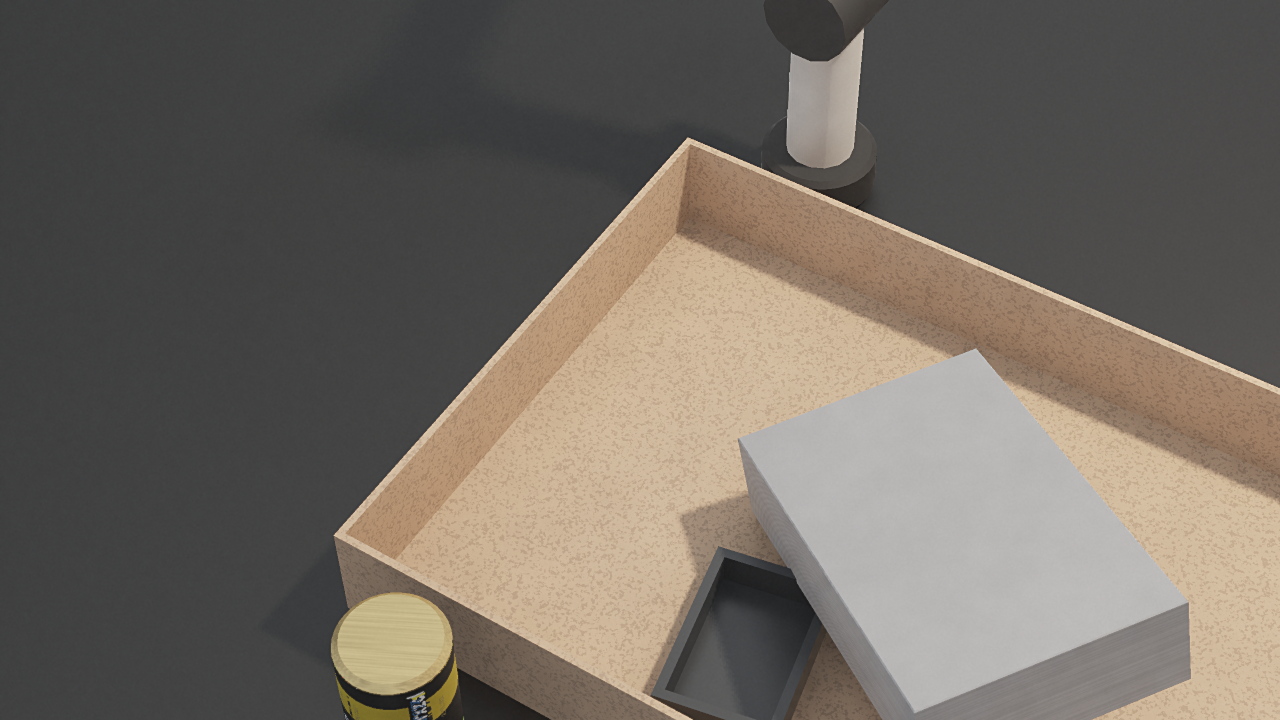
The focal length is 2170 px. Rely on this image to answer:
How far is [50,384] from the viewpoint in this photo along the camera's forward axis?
145.8cm

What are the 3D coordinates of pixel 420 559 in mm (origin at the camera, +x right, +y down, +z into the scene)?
(-137, 125, 1357)

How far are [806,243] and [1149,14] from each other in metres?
0.39

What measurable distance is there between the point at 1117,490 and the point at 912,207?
0.28 m

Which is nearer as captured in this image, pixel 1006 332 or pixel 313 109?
pixel 1006 332

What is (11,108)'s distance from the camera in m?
1.64

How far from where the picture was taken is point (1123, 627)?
1.16 metres

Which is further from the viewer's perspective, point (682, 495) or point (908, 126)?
point (908, 126)

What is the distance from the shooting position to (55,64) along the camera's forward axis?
1669mm

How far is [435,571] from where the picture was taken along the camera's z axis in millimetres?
1350

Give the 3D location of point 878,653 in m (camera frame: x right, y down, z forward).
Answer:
(0.129, 0.159, 1.174)

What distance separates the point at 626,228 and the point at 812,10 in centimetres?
19.0

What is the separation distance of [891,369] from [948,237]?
0.443ft

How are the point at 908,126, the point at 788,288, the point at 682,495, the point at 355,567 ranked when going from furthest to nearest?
the point at 908,126, the point at 788,288, the point at 682,495, the point at 355,567

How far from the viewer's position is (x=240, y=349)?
147.6 cm

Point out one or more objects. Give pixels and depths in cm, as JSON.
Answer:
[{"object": "tray", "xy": [742, 644], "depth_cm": 130.9}]

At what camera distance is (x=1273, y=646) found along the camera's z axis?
1.31 m

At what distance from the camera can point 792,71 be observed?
1.49 metres
